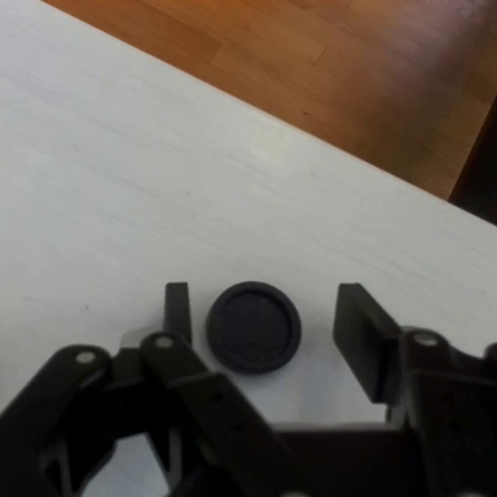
Input: Determine whether the chip located at <254, 328> is wider than 1.5 cm. Return a boolean.
Output: True
Input: Please tell me the depth of the chip located at <254, 328> as seen from the camera.
Output: Around 16.9 cm
